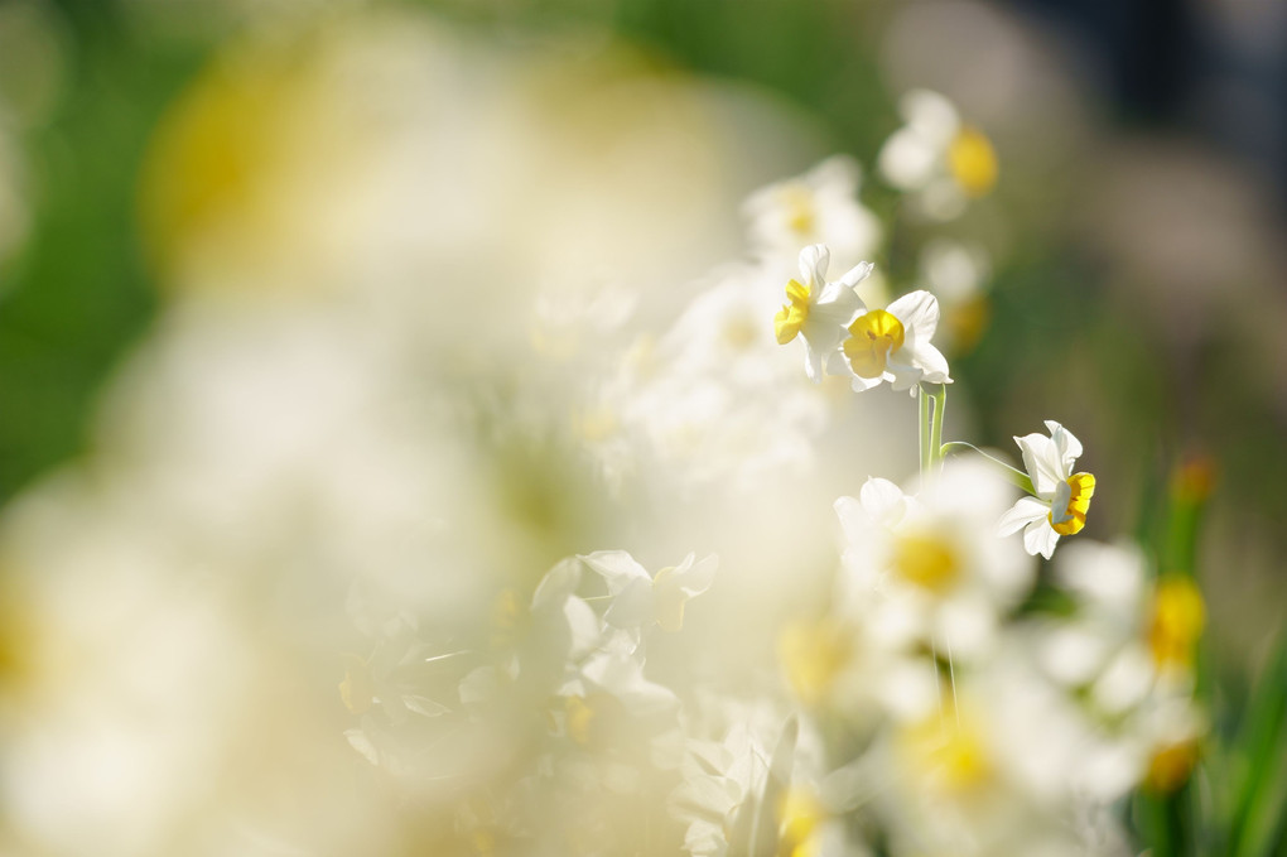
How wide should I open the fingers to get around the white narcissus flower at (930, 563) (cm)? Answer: 3.5 cm
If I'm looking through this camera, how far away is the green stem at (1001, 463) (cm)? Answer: 30.0 cm
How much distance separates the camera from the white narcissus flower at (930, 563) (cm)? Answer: 27.1 cm
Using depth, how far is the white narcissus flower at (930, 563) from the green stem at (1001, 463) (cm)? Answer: 4.0 cm
